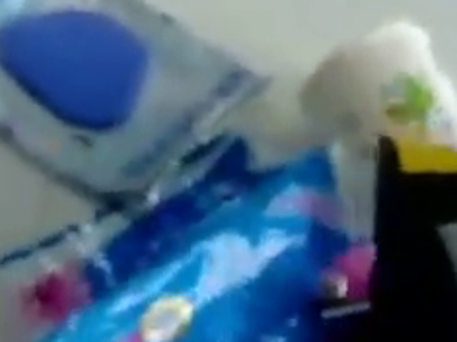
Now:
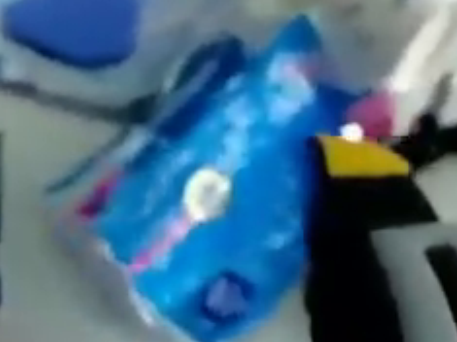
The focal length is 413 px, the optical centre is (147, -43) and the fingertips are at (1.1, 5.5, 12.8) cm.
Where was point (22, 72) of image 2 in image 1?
[3, 112]
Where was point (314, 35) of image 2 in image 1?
[329, 173]
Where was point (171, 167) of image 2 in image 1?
[137, 285]
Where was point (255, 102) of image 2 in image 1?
[247, 231]
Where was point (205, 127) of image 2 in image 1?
[187, 248]
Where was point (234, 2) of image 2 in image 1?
[250, 92]
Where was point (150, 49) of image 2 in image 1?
[148, 124]
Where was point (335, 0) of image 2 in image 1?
[363, 136]
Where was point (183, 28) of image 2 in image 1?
[189, 109]
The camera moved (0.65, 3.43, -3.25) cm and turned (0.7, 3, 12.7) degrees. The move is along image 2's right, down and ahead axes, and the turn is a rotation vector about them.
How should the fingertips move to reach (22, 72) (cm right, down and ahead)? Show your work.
Match in image 1: (3, 112)
Lens distortion: too large to triangulate
Depth by eye ≈ 23.3 cm
Right of the camera ≈ -7.5 cm
Down from the camera ≈ 6.9 cm
Offset = (right, down, depth) − fingertips = (-7.5, 6.9, 23.3) − (1.1, 5.5, 12.8) = (-8.6, 1.4, 10.5) cm
Between the fingers? no
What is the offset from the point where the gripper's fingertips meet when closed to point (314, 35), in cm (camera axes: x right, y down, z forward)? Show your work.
Match in image 1: (329, 173)
Lens distortion: too large to triangulate
Depth by eye ≈ 16.8 cm
Right of the camera ≈ 7.2 cm
Down from the camera ≈ 3.4 cm
Offset = (right, down, depth) − fingertips = (7.2, 3.4, 16.8) − (1.1, 5.5, 12.8) = (6.1, -2.1, 4.0) cm
Between the fingers? no
